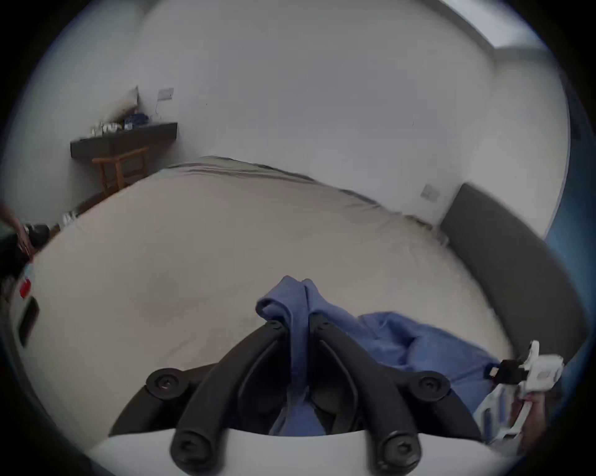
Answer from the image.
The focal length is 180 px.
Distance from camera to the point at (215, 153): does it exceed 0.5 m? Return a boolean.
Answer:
True
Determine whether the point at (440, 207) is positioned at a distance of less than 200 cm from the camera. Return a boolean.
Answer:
True
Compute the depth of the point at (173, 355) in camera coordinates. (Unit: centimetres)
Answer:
20.0
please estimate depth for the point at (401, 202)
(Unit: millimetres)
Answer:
1163
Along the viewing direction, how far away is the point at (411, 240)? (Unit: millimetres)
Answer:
842
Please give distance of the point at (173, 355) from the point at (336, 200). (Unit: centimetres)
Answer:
96.3
